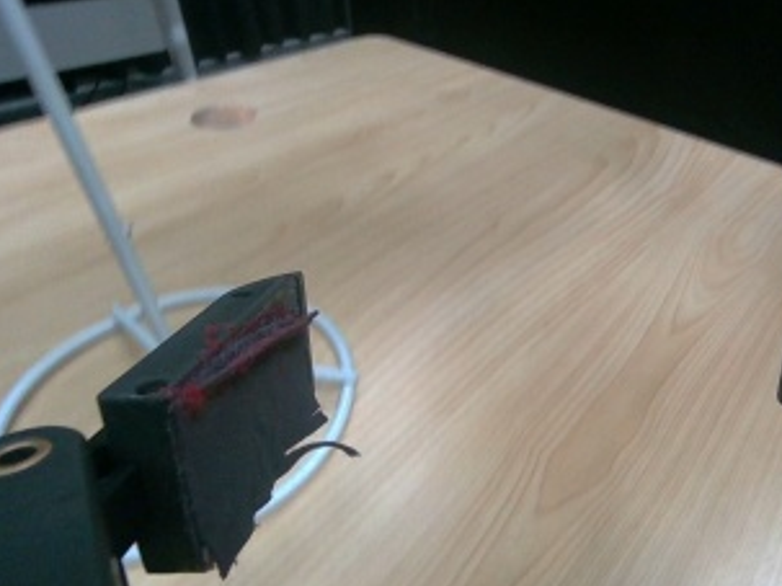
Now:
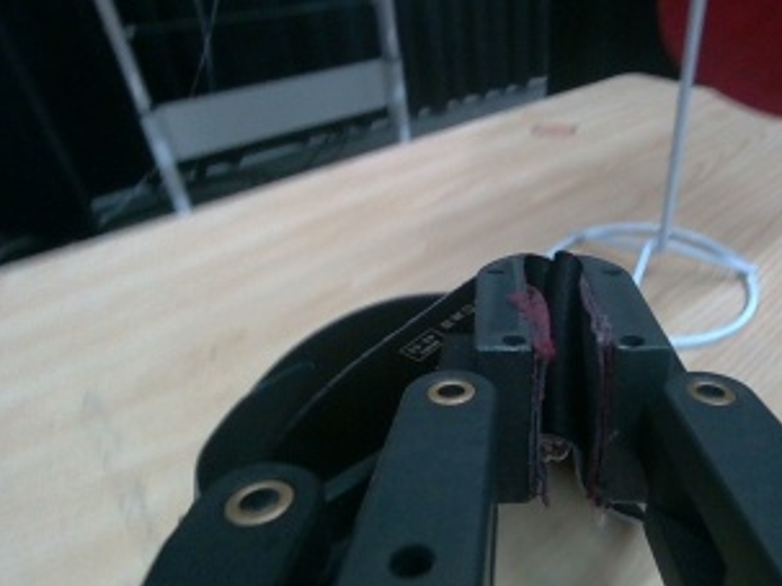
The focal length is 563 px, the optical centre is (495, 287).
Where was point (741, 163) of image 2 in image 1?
[445, 172]
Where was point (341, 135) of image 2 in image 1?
[119, 82]
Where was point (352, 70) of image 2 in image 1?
[109, 3]
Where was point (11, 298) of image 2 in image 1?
out of view
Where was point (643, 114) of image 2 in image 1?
[354, 96]
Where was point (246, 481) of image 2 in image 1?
on the gripper
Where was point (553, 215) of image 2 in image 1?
[123, 271]
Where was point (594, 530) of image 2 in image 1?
out of view
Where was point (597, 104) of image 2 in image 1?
[307, 77]
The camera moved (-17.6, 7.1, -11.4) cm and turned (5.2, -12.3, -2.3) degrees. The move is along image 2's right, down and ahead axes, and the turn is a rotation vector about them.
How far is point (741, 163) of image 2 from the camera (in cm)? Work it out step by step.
Same point in image 1: (445, 172)
Lens distortion: small
Corrected for the turn = (445, 172) rotated by (-5.2, 12.3, 2.3) degrees = (570, 225)
Shift in x = 570 − 741 = -171 px
Pixels from centre = 570 − 495 = 75 px
Depth = (focal length × move right − pixels from centre × move ahead) ÷ shift = (563 × (-17.6) − 75 × (-11.4)) ÷ (-171) = (-9908.8 − (-855)) ÷ (-171) = -9053.8 ÷ (-171) = 52.9 cm
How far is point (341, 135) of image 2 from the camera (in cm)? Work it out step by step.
Same point in image 1: (119, 82)
Lens distortion: small
Corrected for the turn = (119, 82) rotated by (-5.2, 12.3, 2.3) degrees = (287, 146)
Shift in x = 287 − 341 = -54 px
Pixels from centre = 287 − 495 = -208 px
Depth = (focal length × move right − pixels from centre × move ahead) ÷ shift = (563 × (-17.6) − (-208) × (-11.4)) ÷ (-54) = (-9908.8 − 2371.2) ÷ (-54) = -12280 ÷ (-54) = 227.4 cm
